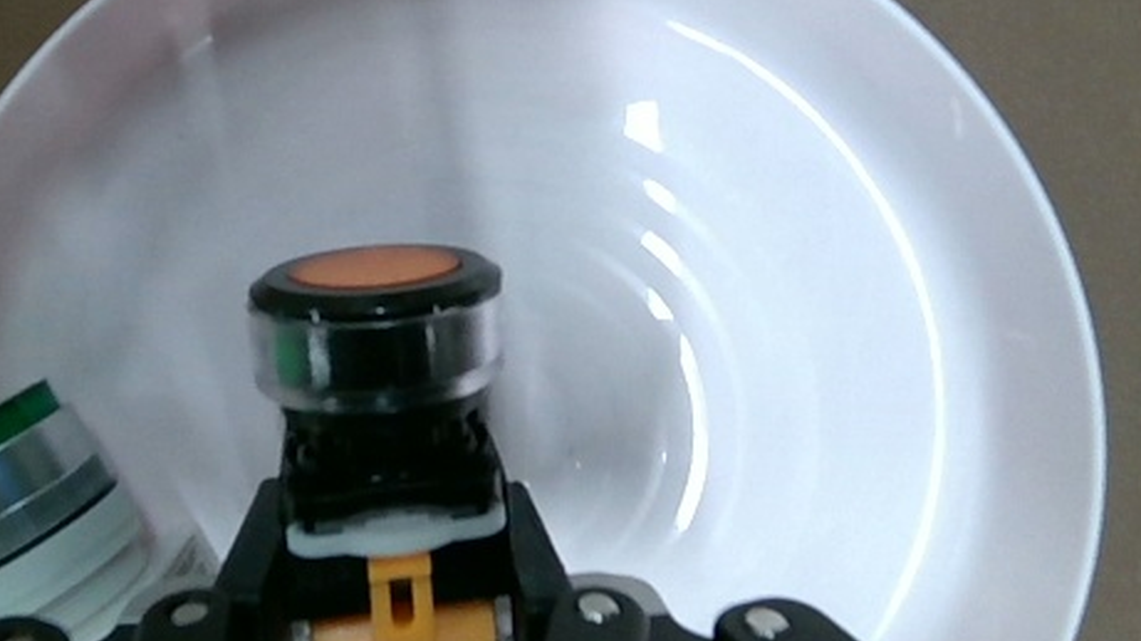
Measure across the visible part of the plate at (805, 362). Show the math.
Real span ~ 16.9 cm
Opposite edges: (0, 98), (1097, 384)
Span in pixels = sqrt((1097 - 0)**2 + (384 - 98)**2) = 1134 px
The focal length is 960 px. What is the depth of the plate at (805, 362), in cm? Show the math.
Depth = focal length * real span / span in pixels = 960 * 16.9 / 1134 = 14.3 cm
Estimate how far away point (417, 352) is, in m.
0.123
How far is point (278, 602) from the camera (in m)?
0.134
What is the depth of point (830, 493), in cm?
15.7
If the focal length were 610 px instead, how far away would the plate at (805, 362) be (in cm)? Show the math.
Depth = focal length * real span / span in pixels = 610 * 16.9 / 1134 = 9.1 cm
